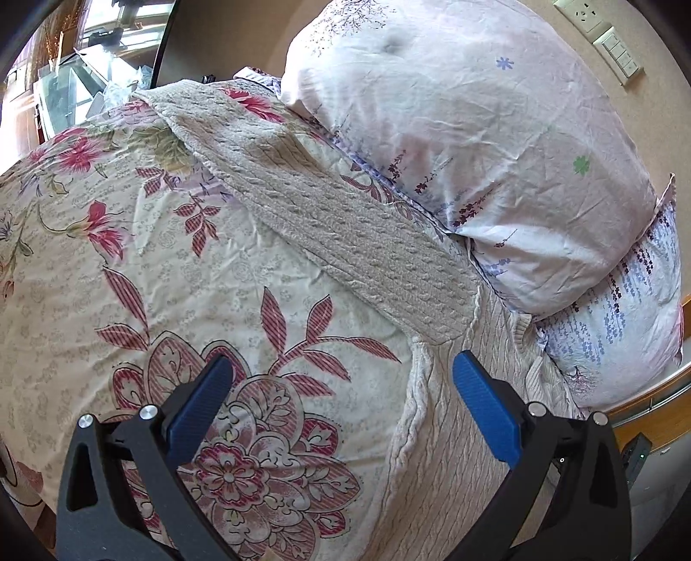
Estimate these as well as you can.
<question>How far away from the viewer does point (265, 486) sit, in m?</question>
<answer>0.106 m.</answer>
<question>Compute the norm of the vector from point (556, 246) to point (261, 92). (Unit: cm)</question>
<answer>42.5 cm.</answer>
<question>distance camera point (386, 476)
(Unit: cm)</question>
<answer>14.0 cm.</answer>
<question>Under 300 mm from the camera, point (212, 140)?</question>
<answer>Yes.</answer>
